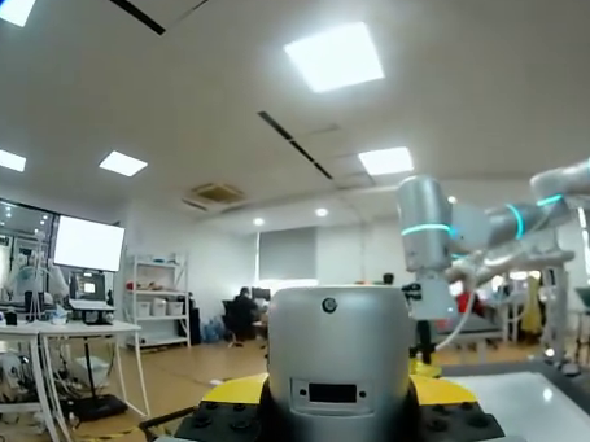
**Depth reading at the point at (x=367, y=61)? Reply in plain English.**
The picture puts the point at (x=367, y=61) at a depth of 175 centimeters.

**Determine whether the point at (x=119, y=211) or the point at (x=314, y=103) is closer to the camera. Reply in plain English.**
Out of the point at (x=119, y=211) and the point at (x=314, y=103), closest to the camera is the point at (x=314, y=103).

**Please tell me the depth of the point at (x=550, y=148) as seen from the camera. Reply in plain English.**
The distance between the camera and the point at (x=550, y=148) comes out to 222 centimeters.

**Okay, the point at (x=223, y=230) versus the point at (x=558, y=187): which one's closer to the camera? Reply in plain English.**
Comparing the point at (x=223, y=230) and the point at (x=558, y=187), the smaller distance from the camera belongs to the point at (x=558, y=187).

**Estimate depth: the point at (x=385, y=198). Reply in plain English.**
The point at (x=385, y=198) sits 432 centimeters from the camera.

